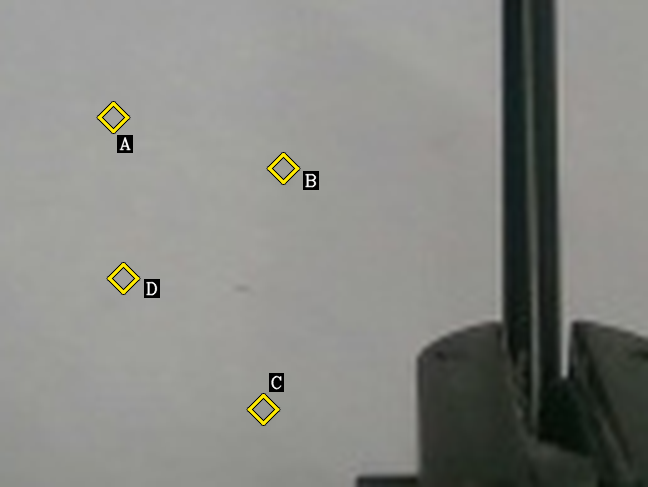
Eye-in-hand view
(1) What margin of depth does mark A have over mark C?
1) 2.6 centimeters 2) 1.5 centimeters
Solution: 1
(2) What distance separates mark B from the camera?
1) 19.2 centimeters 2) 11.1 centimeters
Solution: 1
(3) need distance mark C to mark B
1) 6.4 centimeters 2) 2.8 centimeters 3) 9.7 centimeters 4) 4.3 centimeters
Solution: 4
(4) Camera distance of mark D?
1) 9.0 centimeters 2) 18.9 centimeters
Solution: 2
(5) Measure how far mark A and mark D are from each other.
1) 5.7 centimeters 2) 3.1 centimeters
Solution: 2
